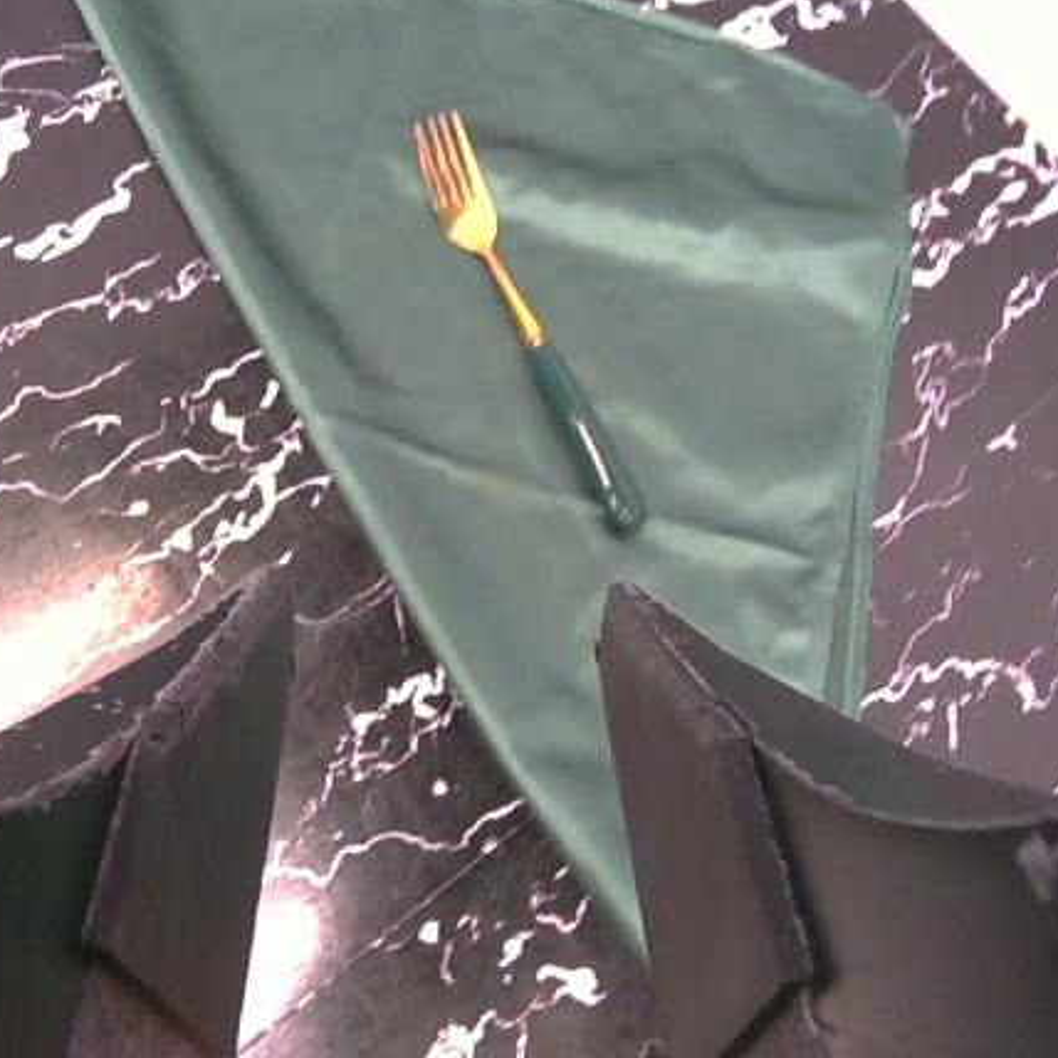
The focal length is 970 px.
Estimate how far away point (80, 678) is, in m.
0.353
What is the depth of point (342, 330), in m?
0.398
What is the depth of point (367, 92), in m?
0.433
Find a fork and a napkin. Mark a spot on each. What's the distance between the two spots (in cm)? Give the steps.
Fork: at (463, 203), depth ≈ 41.9 cm
Napkin: at (698, 194), depth ≈ 43.2 cm
Difference across the image ≈ 10.6 cm
Depth difference = 43.2 − 41.9 = 1.3 cm
Distance = √(difference across the image² + depth difference²) = √(10.6² + 1.3²) = 10.7 cm
